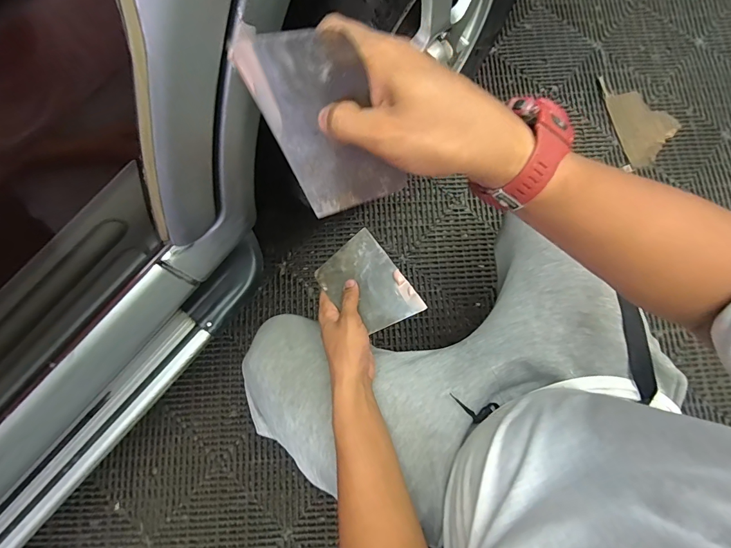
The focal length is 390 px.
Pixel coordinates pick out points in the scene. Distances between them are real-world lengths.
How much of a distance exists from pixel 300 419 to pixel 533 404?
0.287m

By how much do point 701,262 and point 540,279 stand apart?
0.305m

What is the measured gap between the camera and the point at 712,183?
969 mm

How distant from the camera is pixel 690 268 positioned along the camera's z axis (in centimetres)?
26.9

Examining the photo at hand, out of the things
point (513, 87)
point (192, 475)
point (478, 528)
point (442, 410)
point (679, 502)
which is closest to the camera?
point (679, 502)

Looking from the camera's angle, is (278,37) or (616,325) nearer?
(278,37)

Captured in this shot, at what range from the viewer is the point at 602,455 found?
33.8cm

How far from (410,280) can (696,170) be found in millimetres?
782

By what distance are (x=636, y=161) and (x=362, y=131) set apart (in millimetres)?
1032

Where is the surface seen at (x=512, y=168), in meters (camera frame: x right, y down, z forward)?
(0.093, -0.067, 0.245)

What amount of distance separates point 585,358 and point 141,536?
0.915 m

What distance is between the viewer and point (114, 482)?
0.817 meters

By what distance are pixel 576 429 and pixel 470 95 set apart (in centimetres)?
34.0

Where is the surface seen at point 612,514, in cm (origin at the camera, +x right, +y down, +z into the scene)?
(16.9, 16.5, 26.5)

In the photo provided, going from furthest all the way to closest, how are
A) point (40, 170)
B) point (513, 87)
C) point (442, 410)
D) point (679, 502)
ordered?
point (513, 87)
point (40, 170)
point (442, 410)
point (679, 502)

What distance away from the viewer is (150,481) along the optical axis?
2.701 feet

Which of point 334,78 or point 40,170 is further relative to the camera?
point 40,170

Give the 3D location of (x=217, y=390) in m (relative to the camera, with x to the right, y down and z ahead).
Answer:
(-0.327, 0.257, 0.855)

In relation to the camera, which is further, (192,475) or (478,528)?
(192,475)

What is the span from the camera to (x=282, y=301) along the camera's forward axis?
90.1 cm

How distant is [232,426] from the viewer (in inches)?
33.25

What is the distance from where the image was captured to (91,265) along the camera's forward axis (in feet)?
1.183

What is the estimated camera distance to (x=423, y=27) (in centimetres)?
57.5
